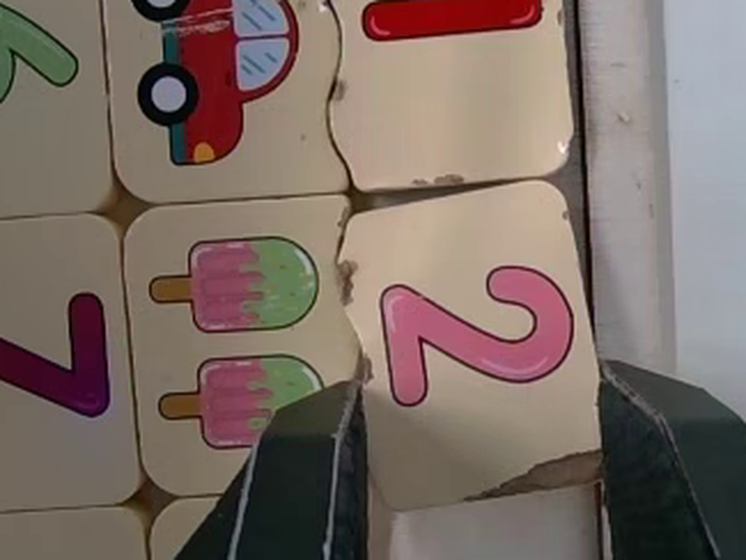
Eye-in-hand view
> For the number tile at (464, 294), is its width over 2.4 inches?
No
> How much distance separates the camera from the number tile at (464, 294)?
About 0.107 metres
